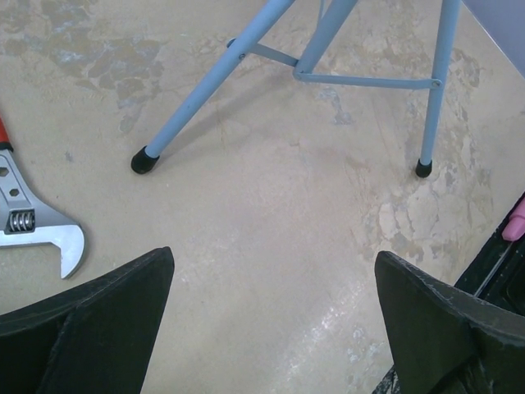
how much further forward from fingertips to the red-handled wrench at (31,225)
(Unit: centimetres) Write numbers in words.
Answer:
ten centimetres
You're trying to reach the red-handled wrench at (31,225). Move left or right?
Answer:
left
